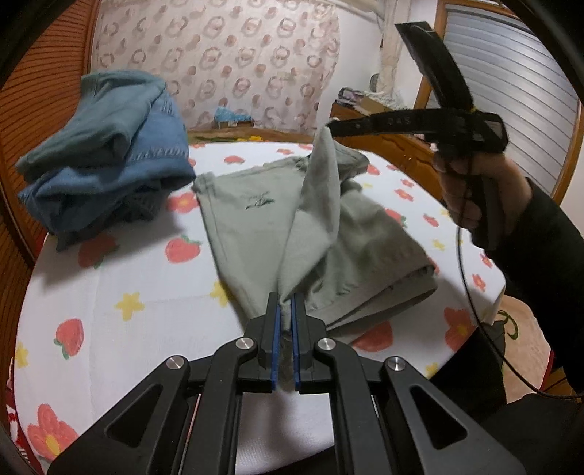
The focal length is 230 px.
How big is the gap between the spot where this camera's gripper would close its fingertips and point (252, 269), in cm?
5.9

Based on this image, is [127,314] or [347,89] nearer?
[127,314]

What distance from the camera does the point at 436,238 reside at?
29.4cm

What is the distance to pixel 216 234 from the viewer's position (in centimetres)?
20.3

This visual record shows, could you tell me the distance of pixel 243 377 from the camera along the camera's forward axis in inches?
2.48

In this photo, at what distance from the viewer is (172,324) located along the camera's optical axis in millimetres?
137

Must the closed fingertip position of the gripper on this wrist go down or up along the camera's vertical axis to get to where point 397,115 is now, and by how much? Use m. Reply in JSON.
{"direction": "up", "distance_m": 0.136}

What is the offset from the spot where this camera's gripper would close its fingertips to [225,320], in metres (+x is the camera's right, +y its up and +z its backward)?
(-0.043, -0.017, -0.019)

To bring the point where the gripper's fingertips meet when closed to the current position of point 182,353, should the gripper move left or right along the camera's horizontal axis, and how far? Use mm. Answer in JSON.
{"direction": "left", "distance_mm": 67}

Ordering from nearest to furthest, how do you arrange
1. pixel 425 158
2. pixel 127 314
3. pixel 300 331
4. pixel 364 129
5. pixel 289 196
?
pixel 300 331, pixel 127 314, pixel 364 129, pixel 289 196, pixel 425 158

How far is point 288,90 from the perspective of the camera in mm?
1741

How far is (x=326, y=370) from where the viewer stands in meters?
0.067

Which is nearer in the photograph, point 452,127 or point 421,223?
point 452,127

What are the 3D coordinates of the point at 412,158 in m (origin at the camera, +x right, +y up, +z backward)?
(0.861, 0.607, -1.311)

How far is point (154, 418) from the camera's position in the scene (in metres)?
0.038

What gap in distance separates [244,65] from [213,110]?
49.9cm

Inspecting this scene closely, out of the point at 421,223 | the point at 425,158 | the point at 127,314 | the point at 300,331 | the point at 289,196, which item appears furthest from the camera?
the point at 425,158

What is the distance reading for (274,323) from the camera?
89mm

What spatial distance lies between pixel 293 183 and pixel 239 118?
1806mm

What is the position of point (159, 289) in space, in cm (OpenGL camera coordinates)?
(-9.9, -3.3, -15.4)

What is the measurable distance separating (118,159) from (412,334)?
290 mm

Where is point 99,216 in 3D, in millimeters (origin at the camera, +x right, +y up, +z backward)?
(-182, 29, -163)

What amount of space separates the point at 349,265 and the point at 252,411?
130 mm

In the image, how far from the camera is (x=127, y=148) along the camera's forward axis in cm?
13.7

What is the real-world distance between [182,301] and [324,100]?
7.690 feet

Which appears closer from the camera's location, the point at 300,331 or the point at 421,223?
the point at 300,331

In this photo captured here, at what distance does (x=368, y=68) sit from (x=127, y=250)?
2611mm
